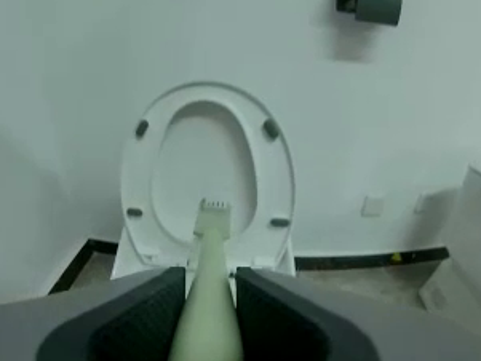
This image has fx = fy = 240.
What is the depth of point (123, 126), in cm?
83.3
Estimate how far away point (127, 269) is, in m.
0.515
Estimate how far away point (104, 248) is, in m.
1.015
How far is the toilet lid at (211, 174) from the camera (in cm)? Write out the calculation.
True size ~ 36.1 cm
Edges: (122, 173), (293, 176)
Size in pixels = sqrt((293 - 122)**2 + (176 - 173)**2) = 171 px
Depth = focal length * true size / size in pixels = 240 * 36.1 / 171 = 50.7 cm
